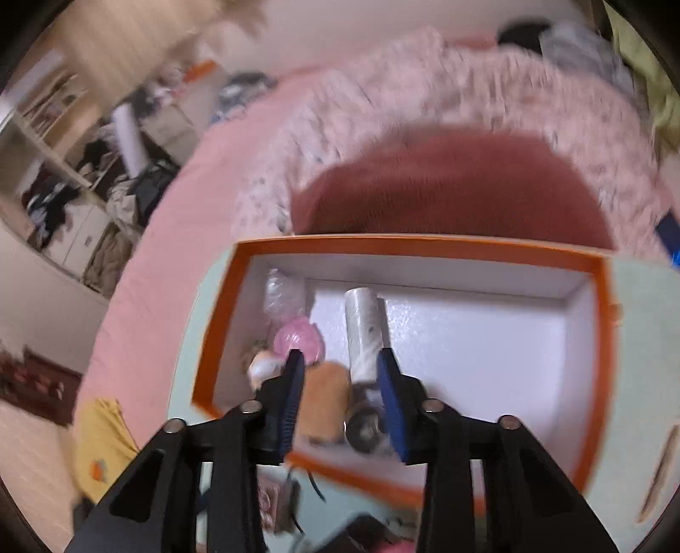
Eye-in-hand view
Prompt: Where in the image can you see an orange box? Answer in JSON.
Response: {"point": [425, 247]}

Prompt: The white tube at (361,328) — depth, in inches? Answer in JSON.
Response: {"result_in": 6.3}

